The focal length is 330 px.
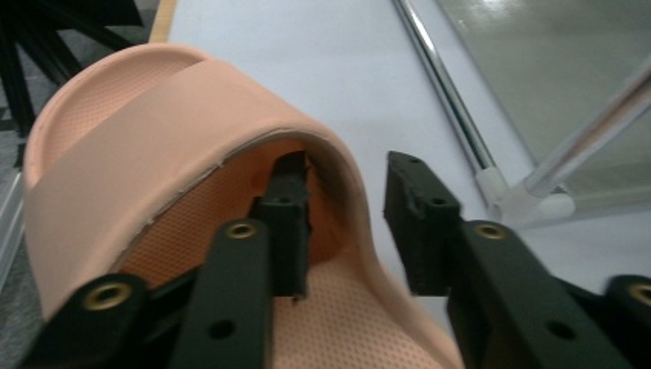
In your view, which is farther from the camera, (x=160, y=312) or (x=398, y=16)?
(x=398, y=16)

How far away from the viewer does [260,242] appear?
66 millimetres

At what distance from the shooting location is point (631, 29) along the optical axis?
9.31 inches

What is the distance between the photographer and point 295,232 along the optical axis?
0.07 meters

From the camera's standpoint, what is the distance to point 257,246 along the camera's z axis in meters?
0.07

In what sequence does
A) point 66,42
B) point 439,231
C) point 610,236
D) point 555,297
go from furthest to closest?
point 66,42
point 610,236
point 439,231
point 555,297

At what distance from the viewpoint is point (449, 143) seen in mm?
179

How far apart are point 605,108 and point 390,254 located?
8.9 centimetres

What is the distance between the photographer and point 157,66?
15.0cm

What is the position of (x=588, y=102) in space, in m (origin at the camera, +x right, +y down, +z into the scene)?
(0.157, -0.049, 0.197)

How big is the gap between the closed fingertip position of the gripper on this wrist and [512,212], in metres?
0.08

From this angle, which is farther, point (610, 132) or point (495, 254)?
point (610, 132)

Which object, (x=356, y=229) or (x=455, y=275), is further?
(x=356, y=229)

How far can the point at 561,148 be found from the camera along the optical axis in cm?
11.4

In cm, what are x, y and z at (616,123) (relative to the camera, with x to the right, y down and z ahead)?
(8.5, -1.8, 9.7)

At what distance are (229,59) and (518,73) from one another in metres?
0.18

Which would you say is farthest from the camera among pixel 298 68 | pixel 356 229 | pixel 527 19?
pixel 527 19

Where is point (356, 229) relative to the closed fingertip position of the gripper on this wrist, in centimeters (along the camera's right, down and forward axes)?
(-0.1, 1.1, -1.2)

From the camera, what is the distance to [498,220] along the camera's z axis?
5.96 inches

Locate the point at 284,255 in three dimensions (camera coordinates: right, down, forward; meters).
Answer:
(-0.009, 0.015, 0.073)

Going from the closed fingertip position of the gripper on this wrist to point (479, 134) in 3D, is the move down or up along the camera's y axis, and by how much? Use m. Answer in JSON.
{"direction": "up", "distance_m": 0.029}

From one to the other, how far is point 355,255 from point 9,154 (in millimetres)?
1287

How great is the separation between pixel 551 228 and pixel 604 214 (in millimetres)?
29

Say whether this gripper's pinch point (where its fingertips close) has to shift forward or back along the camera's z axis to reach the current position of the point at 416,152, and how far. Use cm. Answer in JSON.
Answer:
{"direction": "forward", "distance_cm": 6.4}

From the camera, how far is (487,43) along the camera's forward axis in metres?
0.23

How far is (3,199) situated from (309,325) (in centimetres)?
117.0

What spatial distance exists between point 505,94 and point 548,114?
0.085 feet
